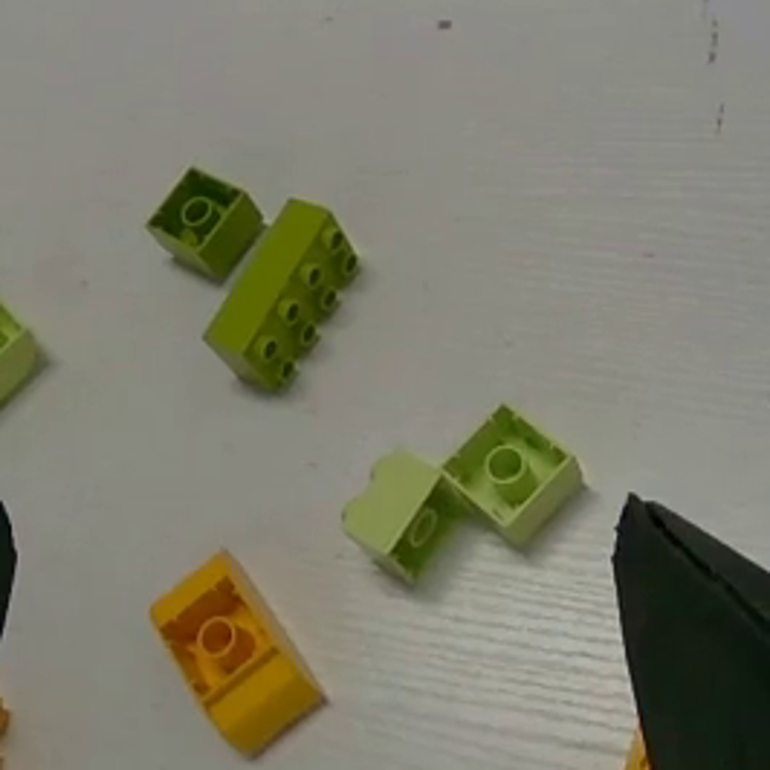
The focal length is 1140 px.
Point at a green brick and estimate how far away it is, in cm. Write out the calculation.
Location: (273, 314)
Edge pixels: (237, 375), (332, 216)
Size in pixels = √((332 − 237)² + (375 − 216)²) = 185 px
Physical size ≈ 6.8 cm
Distance = focal length × physical size ÷ size in pixels = 1140 × 6.8 ÷ 185 = 41.9 cm
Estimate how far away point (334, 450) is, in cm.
40.5
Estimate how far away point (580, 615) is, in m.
0.351
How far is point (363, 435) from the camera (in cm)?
40.5
